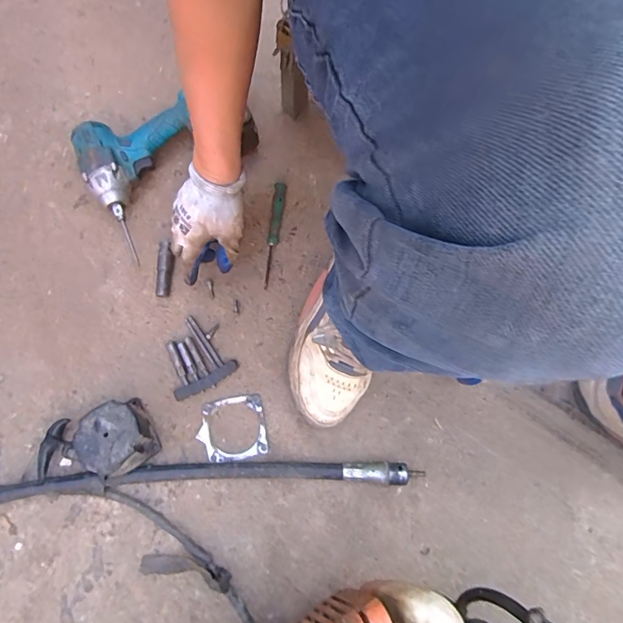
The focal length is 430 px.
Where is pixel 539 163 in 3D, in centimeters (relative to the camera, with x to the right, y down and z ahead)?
(5.8, -3.8, 10.9)

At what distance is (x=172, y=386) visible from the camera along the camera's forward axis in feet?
1.92

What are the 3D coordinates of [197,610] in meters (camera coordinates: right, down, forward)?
(-0.141, 0.372, 0.532)

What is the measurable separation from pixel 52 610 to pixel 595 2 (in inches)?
28.65

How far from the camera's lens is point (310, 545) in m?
0.55

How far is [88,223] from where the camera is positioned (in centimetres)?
61.6

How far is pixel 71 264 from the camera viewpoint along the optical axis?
606 mm

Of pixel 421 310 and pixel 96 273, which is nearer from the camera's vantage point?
pixel 421 310

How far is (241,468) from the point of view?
0.56 meters

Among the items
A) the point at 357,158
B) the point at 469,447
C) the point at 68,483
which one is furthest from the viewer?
the point at 469,447

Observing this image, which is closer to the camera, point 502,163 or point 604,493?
point 502,163

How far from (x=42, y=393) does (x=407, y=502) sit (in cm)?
51.2

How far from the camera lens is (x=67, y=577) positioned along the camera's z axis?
537 mm

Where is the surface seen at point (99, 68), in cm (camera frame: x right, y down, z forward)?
(-33.3, -38.2, 67.3)

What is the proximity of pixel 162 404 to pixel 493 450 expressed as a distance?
45.6cm

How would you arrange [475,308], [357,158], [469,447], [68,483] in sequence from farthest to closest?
[469,447] → [68,483] → [357,158] → [475,308]

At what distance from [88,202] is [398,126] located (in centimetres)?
59.5

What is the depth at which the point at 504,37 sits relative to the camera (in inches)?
4.89

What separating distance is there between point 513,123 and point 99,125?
617mm

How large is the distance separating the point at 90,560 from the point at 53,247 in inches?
16.60

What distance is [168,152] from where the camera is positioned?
2.096ft

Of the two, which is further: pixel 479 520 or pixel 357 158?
pixel 479 520

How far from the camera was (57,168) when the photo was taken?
24.81 inches
